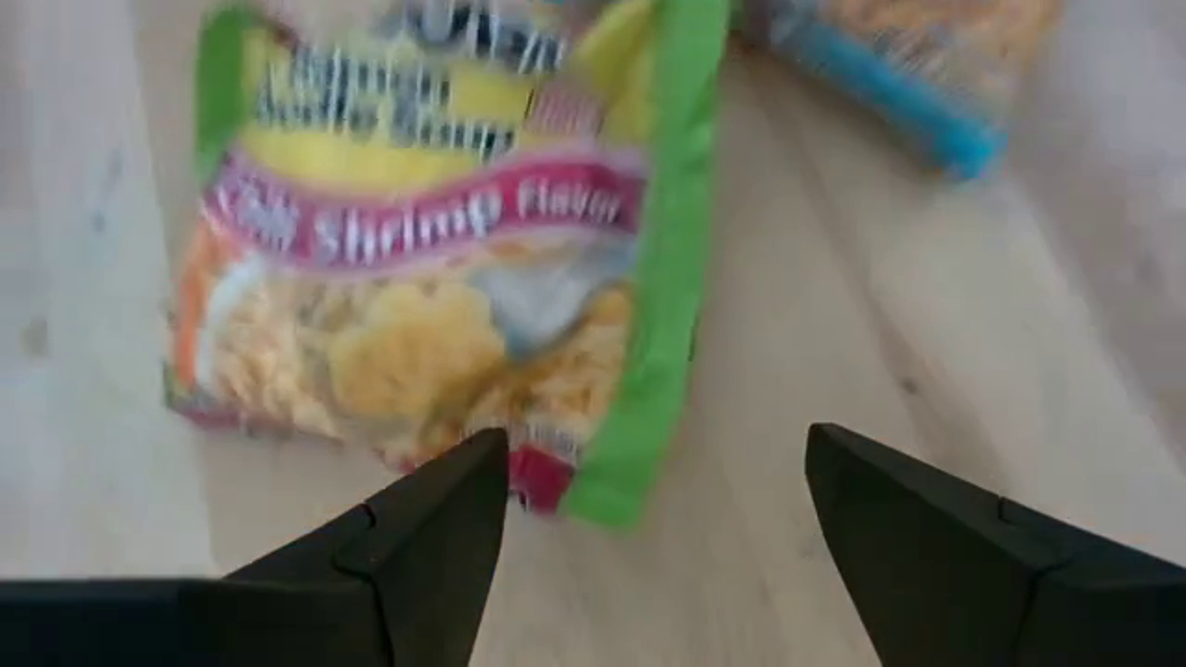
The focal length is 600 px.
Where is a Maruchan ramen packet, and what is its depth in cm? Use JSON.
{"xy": [438, 289], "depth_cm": 12.7}
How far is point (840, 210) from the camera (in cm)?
16.1
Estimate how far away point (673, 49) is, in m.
0.135
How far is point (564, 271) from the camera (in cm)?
12.9
